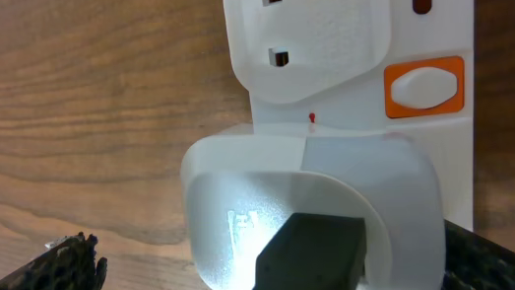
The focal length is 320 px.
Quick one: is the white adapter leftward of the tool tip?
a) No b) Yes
a) No
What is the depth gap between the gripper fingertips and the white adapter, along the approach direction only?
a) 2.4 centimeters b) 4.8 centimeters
a) 2.4 centimeters
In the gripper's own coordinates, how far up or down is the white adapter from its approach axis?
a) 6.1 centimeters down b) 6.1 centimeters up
b) 6.1 centimeters up
